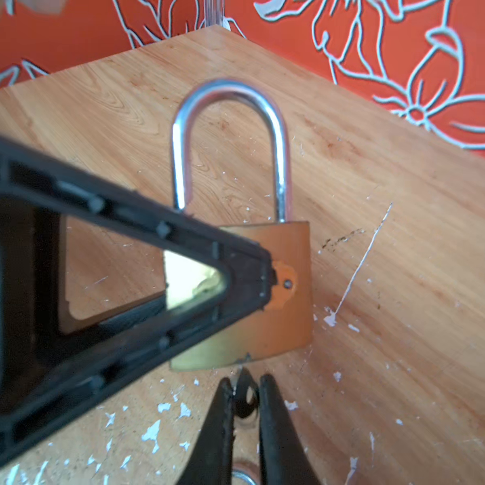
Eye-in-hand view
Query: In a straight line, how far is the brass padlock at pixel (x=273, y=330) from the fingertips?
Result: 2.6 centimetres
